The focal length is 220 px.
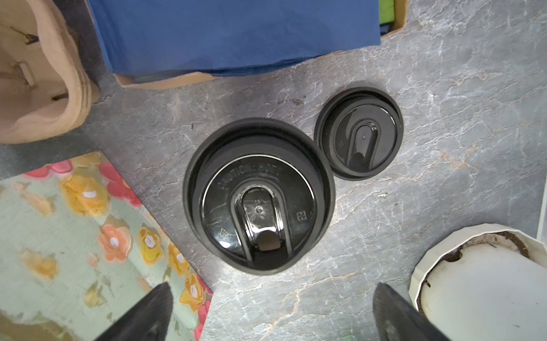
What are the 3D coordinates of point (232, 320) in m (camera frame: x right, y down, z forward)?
(-0.057, 0.193, 0.298)

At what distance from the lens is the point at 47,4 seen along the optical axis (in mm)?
147

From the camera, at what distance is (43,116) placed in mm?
170

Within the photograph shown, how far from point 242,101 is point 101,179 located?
15.6cm

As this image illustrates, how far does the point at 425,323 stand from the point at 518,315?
0.721 ft

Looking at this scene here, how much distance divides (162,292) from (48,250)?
12.2 centimetres

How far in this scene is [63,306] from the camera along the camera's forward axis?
138 millimetres

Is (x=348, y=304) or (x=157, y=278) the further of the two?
(x=348, y=304)

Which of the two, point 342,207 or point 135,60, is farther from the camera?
point 342,207

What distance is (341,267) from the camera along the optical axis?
277 mm

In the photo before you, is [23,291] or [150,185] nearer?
[23,291]

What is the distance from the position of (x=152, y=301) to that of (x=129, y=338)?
13mm

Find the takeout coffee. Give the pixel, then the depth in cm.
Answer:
[259, 195], 11.5 cm

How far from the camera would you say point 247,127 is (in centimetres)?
11.5

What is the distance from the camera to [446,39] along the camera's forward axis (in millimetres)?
207

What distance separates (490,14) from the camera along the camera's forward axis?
20.2cm

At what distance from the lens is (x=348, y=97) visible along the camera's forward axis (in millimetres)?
216

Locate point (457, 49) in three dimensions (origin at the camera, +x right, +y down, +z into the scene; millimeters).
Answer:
(175, -108, 209)

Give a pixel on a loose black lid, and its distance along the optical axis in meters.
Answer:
(358, 134), 0.213 meters
